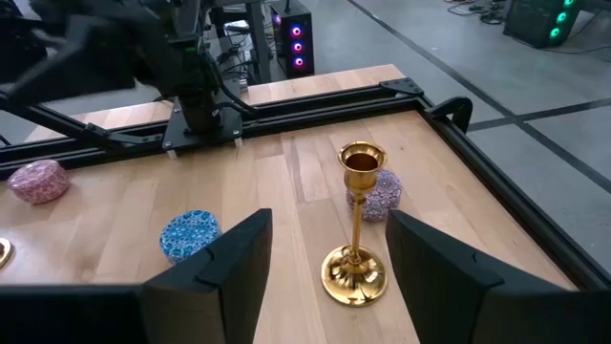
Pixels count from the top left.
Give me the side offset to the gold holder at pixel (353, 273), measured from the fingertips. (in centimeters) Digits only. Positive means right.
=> 3.8
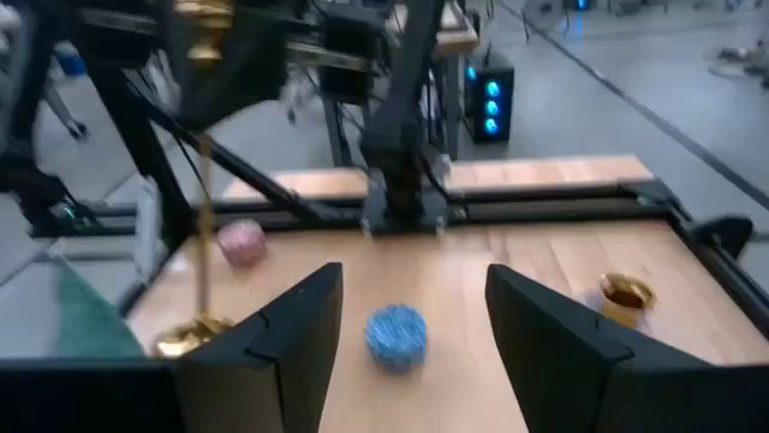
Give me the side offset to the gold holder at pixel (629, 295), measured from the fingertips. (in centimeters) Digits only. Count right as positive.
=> 14.9
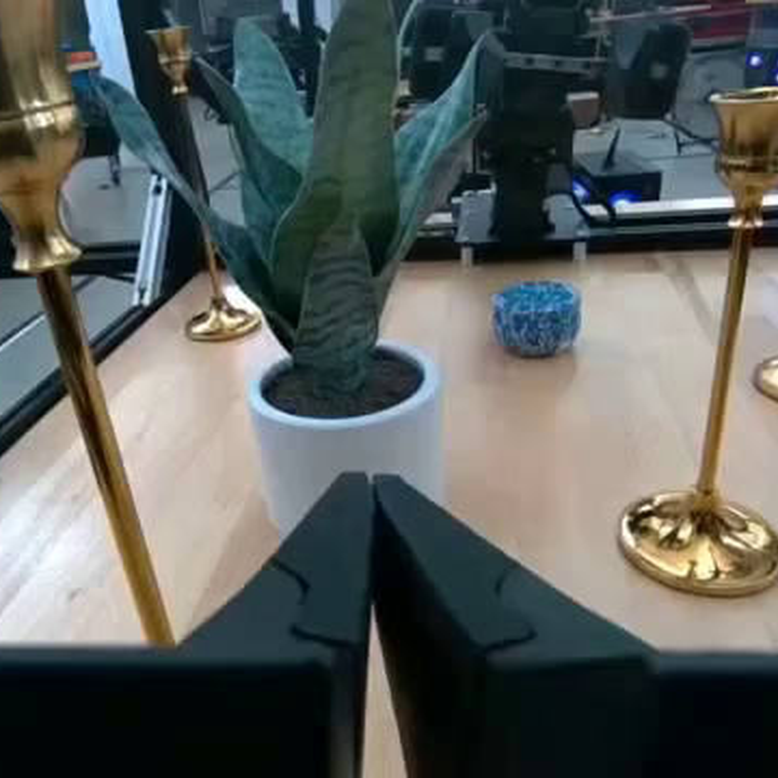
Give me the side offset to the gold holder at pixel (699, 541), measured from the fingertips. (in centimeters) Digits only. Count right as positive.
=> 15.9
